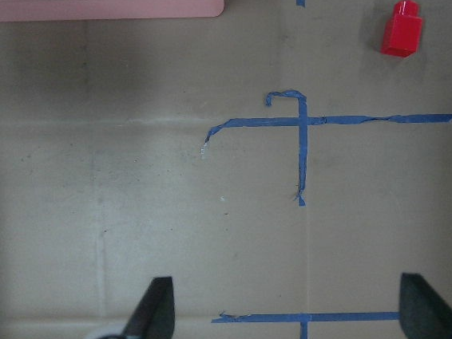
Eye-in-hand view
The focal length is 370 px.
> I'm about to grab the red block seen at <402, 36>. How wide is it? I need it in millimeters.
The physical width of the red block seen at <402, 36> comes out to 36 mm.
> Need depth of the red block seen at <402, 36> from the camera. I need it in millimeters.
Along the camera's viewing axis, the red block seen at <402, 36> is 406 mm out.
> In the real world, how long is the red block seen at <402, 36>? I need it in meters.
A ruler laid along the red block seen at <402, 36> would read about 0.061 m.
